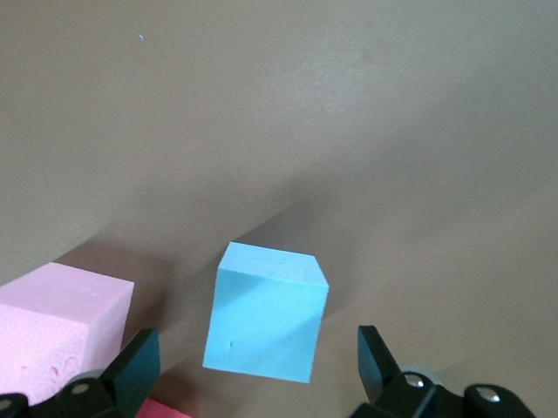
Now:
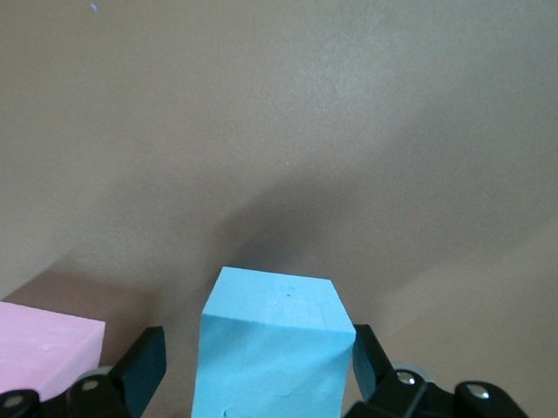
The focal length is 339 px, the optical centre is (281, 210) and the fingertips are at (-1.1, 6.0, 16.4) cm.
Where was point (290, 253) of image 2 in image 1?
[283, 234]
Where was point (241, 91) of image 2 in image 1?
[251, 105]
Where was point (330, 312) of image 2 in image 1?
[311, 274]
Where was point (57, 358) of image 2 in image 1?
[103, 302]
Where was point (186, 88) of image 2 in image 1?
[208, 101]
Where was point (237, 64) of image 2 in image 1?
[248, 84]
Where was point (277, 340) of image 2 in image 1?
[271, 288]
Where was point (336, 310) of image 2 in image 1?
[316, 273]
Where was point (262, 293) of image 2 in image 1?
[261, 260]
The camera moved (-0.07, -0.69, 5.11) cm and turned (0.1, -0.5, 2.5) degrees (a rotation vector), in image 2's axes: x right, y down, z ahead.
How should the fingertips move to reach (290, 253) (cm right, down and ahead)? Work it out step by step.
Match in image 1: (283, 234)
Lens distortion: small
Corrected for the turn = (283, 234) rotated by (-0.1, 0.5, -2.5) degrees = (287, 234)
Disparity in y = 234 - 253 = -19 px
Pixels from centre = 234 - 210 = 24 px
Depth = (focal length × move down - pixels from centre × move ahead) / disparity = (339 × (-0.69) - 24 × 5.11) / (-19) = (-233.91 - 122.64) / (-19) = -356.55 / (-19) = 18.8 cm
Right of the camera = (x - centre x) × depth / focal length = (290 - 281) × 18.8 / 339 = 0.5 cm
Down from the camera = (y - centre y) × depth / focal length = (253 - 210) × 18.8 / 339 = 2.4 cm
From the fingertips = (right, down, depth) - fingertips = (0.5, 2.4, 18.8) - (-1.1, 6.0, 16.4) = (1.6, -3.6, 2.4) cm
Between the fingers? no
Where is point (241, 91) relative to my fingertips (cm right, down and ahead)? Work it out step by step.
Match in image 1: (251, 105)
Lens distortion: small
Corrected for the turn = (251, 105) rotated by (-0.1, 0.5, -2.5) degrees = (249, 107)
Disparity in y = 107 - 91 = 16 px
Pixels from centre = 107 - 210 = -103 px
Depth = (focal length × move down - pixels from centre × move ahead) / disparity = (339 × (-0.69) - (-103) × 5.11) / 16 = (-233.91 - (-526.33)) / 16 = 292.42 / 16 = 18.3 cm
Right of the camera = (x - centre x) × depth / focal length = (241 - 281) × 18.3 / 339 = -2.2 cm
Down from the camera = (y - centre y) × depth / focal length = (91 - 210) × 18.3 / 339 = -6.4 cm
From the fingertips = (right, down, depth) - fingertips = (-2.2, -6.4, 18.3) - (-1.1, 6.0, 16.4) = (-1.1, -12.4, 1.9) cm
Between the fingers? no
